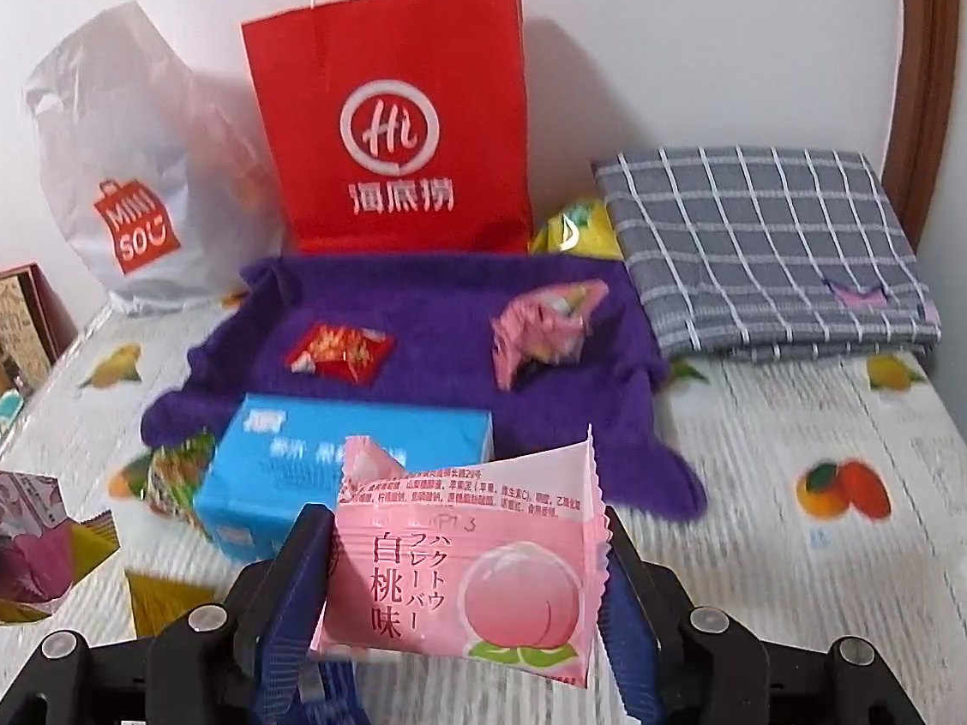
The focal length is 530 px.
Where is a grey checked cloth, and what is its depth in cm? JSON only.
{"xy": [755, 253], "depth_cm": 41.9}
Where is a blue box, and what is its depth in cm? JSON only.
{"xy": [279, 458], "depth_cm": 27.2}
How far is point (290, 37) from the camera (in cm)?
34.6
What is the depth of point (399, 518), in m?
0.105
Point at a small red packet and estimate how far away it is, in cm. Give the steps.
Position in the image: (345, 353)
Opposite edges: (335, 377), (345, 325)
Apparent span = √((345 - 335)² + (377 - 325)²) = 53 px
Physical span ≈ 4.2 cm
Distance = focal length × physical span / apparent span = 530 × 4.2 / 53 = 42.0 cm
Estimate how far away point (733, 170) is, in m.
0.448
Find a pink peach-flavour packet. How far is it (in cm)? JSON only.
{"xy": [483, 562], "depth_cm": 9.6}
